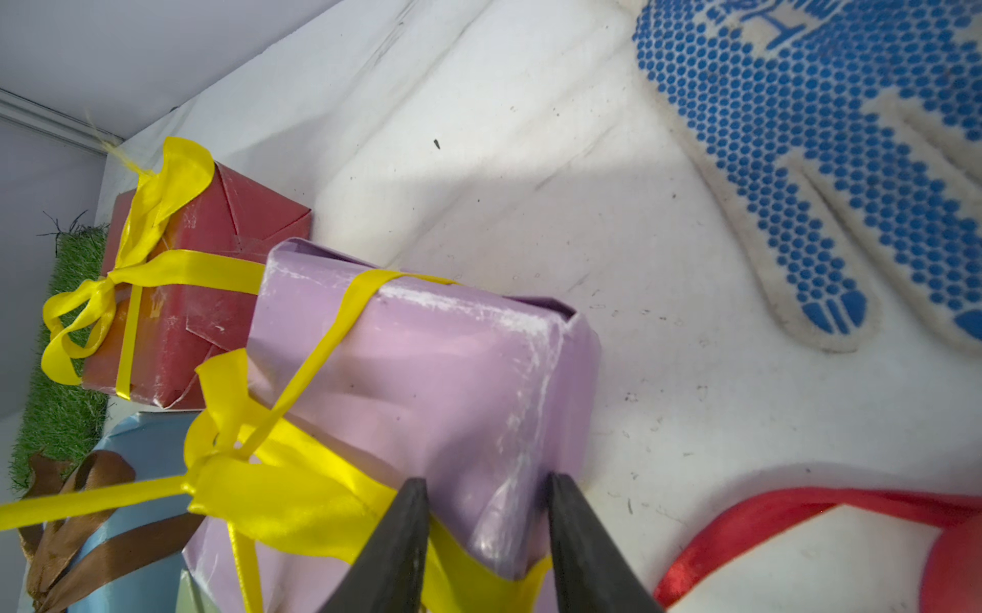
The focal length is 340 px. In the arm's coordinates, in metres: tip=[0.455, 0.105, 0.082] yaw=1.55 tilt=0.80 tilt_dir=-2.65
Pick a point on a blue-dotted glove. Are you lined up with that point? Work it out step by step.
Blue-dotted glove: pixel (820, 100)
Where the gripper would land if lowered vertically: (487, 495)
Error right in the picture ≈ 0.105 m
Error up in the picture ≈ 0.121 m
Picture right, in the arm's axes = (cos(yaw), sin(yaw)) = (cos(1.55), sin(1.55)) = (0.021, 1.000)
Picture up, in the arm's axes = (-sin(yaw), cos(yaw)) = (-1.000, 0.021)
Move = error right × picture right + error up × picture up = 0.105 × (0.021, 1.000) + 0.121 × (-1.000, 0.021) = (-0.119, 0.108) m
Target = tip + move = (0.455, 0.105) + (-0.119, 0.108) = (0.336, 0.213) m
Length of the move = √((-0.119)² + 0.108²) = 0.161 m
Lined up (within 0.02 m)? 0.161 ≥ 0.02, so no
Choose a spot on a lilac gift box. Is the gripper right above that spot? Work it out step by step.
Lilac gift box: pixel (451, 392)
Where the gripper would land if lowered vertically: (487, 495)
Error right in the picture ≈ -0.007 m
Error up in the picture ≈ 0.026 m
Picture right, in the arm's axes = (cos(yaw), sin(yaw)) = (cos(1.55), sin(1.55)) = (0.021, 1.000)
Picture up, in the arm's axes = (-sin(yaw), cos(yaw)) = (-1.000, 0.021)
Move = error right × picture right + error up × picture up = -0.007 × (0.021, 1.000) + 0.026 × (-1.000, 0.021) = (-0.026, -0.006) m
Target = tip + move = (0.455, 0.105) + (-0.026, -0.006) = (0.429, 0.099) m
Length of the move = √((-0.026)² + (-0.006)²) = 0.027 m
Lined up (within 0.02 m)? 0.027 ≥ 0.02, so no
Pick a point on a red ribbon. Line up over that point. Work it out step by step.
Red ribbon: pixel (772, 512)
Where the gripper would land if lowered vertically: (487, 495)
Error right in the picture ≈ 0.074 m
Error up in the picture ≈ -0.010 m
Picture right, in the arm's axes = (cos(yaw), sin(yaw)) = (cos(1.55), sin(1.55)) = (0.021, 1.000)
Picture up, in the arm's axes = (-sin(yaw), cos(yaw)) = (-1.000, 0.021)
Move = error right × picture right + error up × picture up = 0.074 × (0.021, 1.000) + (-0.010) × (-1.000, 0.021) = (0.012, 0.074) m
Target = tip + move = (0.455, 0.105) + (0.012, 0.074) = (0.467, 0.179) m
Length of the move = √(0.012² + 0.074²) = 0.075 m
Lined up already (within 0.02 m)? 0.075 ≥ 0.02, so no
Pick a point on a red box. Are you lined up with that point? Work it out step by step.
Red box: pixel (192, 324)
Where the gripper would land if lowered vertically: (487, 495)
Error right in the picture ≈ -0.185 m
Error up in the picture ≈ 0.056 m
Picture right, in the arm's axes = (cos(yaw), sin(yaw)) = (cos(1.55), sin(1.55)) = (0.021, 1.000)
Picture up, in the arm's axes = (-sin(yaw), cos(yaw)) = (-1.000, 0.021)
Move = error right × picture right + error up × picture up = -0.185 × (0.021, 1.000) + 0.056 × (-1.000, 0.021) = (-0.060, -0.184) m
Target = tip + move = (0.455, 0.105) + (-0.060, -0.184) = (0.395, -0.079) m
Length of the move = √((-0.060)² + (-0.184)²) = 0.194 m
Lined up (within 0.02 m)? 0.194 ≥ 0.02, so no
